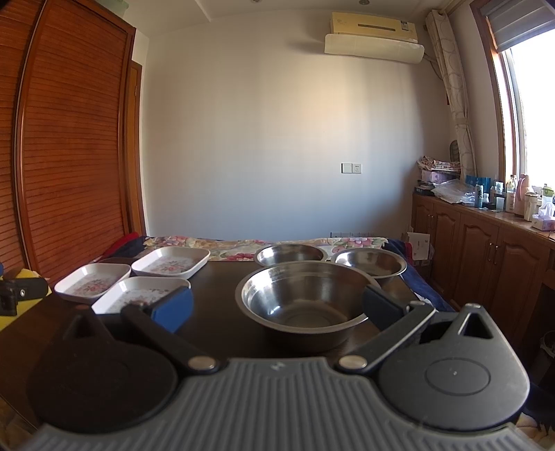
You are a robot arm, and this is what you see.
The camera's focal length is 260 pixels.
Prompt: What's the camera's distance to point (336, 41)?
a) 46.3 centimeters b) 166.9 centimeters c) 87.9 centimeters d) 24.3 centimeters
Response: b)

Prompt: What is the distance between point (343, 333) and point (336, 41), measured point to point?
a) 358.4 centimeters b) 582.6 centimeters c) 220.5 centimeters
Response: c)

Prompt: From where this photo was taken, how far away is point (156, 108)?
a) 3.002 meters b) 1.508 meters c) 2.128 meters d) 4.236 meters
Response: c)

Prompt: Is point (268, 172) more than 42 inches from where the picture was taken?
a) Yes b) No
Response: a)

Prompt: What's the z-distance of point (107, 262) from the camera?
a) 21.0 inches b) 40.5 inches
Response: a)

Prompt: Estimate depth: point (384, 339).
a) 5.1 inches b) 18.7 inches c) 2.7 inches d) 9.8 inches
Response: c)

